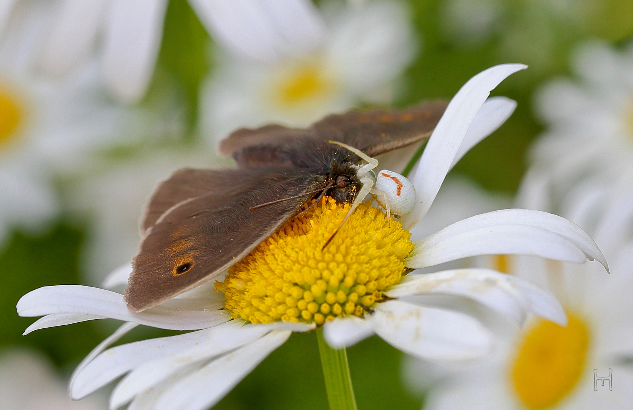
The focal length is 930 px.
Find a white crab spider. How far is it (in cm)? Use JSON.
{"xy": [384, 187], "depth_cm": 8.3}
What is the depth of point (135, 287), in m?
0.080
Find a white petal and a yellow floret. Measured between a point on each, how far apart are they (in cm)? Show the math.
White petal: pixel (119, 309), depth ≈ 8.0 cm
Yellow floret: pixel (319, 269), depth ≈ 8.0 cm
Difference in the image plane ≈ 1.7 cm
Depth difference = 8.0 − 8.0 = 0.0 cm
Total distance = √(difference in the image plane² + depth difference²) = √(1.7² + 0.0²) = 1.7 cm
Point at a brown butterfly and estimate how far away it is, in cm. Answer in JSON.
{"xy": [256, 195], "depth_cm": 8.7}
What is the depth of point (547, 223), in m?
0.074
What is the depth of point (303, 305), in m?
0.078
